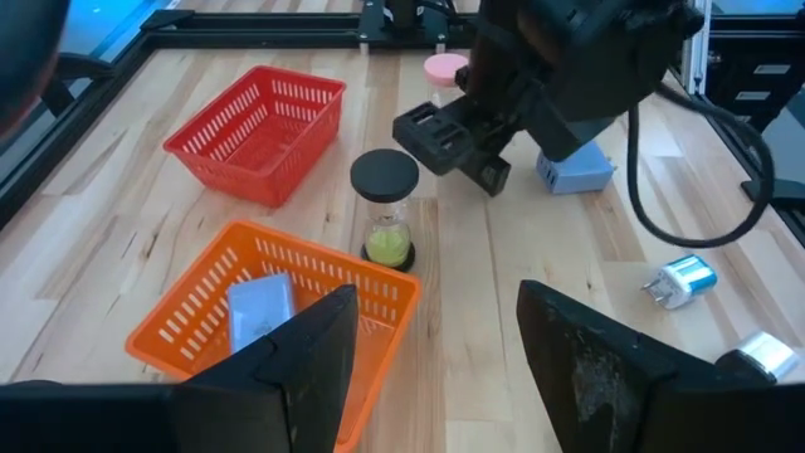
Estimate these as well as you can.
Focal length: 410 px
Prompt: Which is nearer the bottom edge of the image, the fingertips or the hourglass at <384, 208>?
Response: the fingertips

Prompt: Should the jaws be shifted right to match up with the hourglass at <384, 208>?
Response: no

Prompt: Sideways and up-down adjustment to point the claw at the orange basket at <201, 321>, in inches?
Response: left 6.2; down 4.1

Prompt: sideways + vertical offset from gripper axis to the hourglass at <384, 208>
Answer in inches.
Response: left 1.0; down 1.1

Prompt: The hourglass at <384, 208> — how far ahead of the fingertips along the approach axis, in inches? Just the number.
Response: 7.0

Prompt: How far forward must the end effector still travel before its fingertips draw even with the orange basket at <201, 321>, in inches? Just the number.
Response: 6.1

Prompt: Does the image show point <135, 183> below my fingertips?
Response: no

